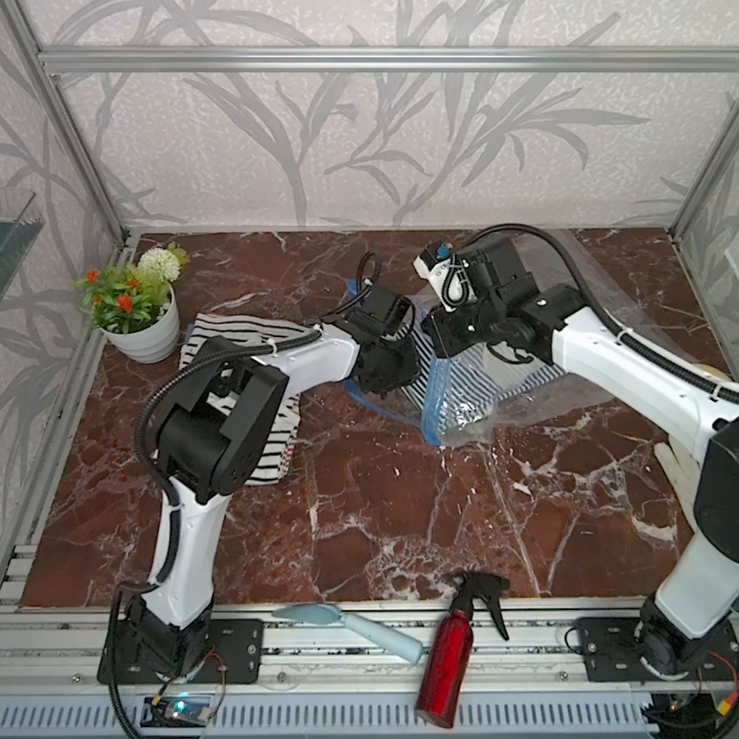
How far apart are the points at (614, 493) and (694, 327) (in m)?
0.382
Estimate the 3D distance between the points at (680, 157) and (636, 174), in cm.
8.3
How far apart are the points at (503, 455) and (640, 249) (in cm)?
56.1
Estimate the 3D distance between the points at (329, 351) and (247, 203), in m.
0.620
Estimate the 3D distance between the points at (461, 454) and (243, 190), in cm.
67.0
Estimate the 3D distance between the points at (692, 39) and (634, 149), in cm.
22.0
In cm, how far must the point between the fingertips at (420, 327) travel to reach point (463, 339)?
11.6
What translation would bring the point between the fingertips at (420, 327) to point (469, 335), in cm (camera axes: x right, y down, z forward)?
5.3, 0.1, -12.3
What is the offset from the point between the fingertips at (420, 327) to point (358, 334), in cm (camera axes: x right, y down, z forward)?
-8.9, -0.1, -11.6
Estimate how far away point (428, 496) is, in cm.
88.6
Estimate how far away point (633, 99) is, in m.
1.051
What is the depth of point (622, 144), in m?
1.125
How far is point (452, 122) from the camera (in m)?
1.082
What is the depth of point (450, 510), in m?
0.872
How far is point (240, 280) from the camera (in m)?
1.149
